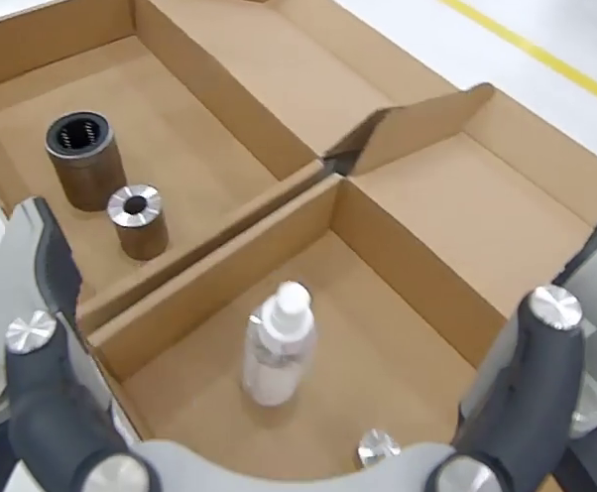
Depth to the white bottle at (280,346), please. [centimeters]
approximately 25.8 cm
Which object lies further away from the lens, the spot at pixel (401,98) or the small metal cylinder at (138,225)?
the spot at pixel (401,98)
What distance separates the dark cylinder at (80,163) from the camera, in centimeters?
approximately 35.6 cm
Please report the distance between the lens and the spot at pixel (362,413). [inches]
approximately 13.7 in
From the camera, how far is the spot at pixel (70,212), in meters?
approximately 0.403 m
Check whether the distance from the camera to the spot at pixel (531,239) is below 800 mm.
yep
